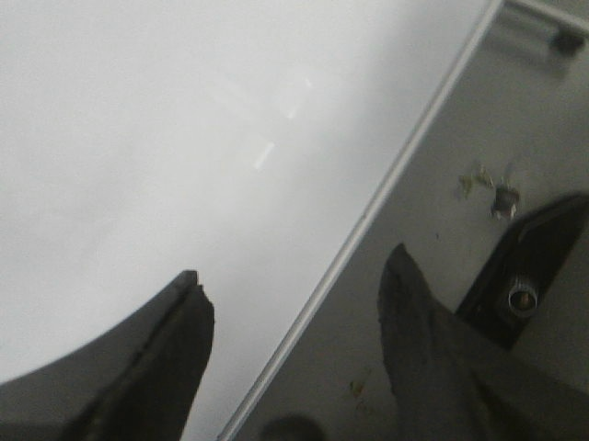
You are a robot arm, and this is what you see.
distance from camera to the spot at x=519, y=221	101.3 centimeters
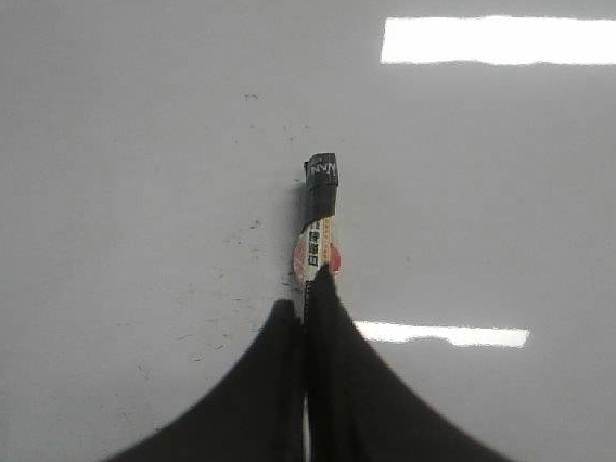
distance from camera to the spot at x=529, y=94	37.1 centimeters
